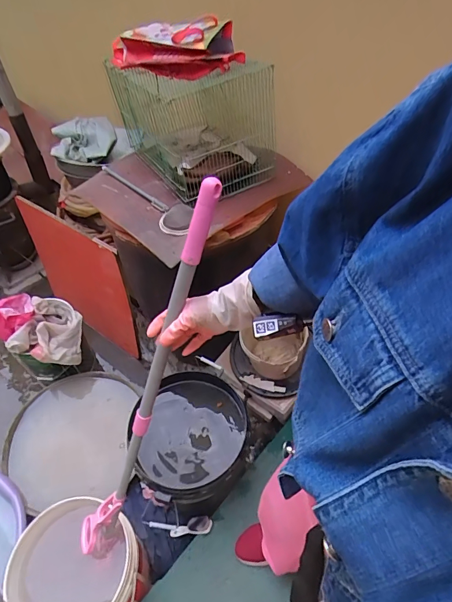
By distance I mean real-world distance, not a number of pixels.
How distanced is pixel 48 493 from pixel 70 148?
1.46m

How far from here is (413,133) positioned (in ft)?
0.75

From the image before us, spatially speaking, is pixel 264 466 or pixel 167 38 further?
pixel 264 466

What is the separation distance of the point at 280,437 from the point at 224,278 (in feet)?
2.22

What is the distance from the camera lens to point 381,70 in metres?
1.41

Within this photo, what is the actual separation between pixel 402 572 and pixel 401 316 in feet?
0.46

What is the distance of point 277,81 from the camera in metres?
1.11

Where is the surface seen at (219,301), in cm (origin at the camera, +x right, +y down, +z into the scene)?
(-1.0, 0.0, 58.2)

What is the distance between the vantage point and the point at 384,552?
212mm

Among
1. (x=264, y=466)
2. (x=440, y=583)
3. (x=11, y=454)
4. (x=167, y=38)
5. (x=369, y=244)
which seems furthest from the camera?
(x=11, y=454)

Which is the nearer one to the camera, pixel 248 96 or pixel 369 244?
pixel 369 244

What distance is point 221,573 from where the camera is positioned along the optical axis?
107.8 centimetres

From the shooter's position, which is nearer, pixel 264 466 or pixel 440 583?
pixel 440 583

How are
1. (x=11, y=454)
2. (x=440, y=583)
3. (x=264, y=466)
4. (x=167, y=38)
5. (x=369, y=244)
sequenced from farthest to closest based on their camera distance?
(x=11, y=454) → (x=264, y=466) → (x=167, y=38) → (x=369, y=244) → (x=440, y=583)

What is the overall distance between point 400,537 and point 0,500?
5.379 feet

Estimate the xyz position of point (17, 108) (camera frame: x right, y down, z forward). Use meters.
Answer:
(-1.068, -0.983, 1.944)

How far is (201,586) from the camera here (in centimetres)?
106.1

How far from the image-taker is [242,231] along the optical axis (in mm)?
1161

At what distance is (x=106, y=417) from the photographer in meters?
1.57

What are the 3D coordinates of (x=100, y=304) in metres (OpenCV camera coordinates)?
(-0.587, 0.015, 1.777)

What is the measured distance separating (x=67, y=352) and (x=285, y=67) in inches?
51.46

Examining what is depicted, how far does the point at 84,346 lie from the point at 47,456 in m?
0.49

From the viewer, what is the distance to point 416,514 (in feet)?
0.69
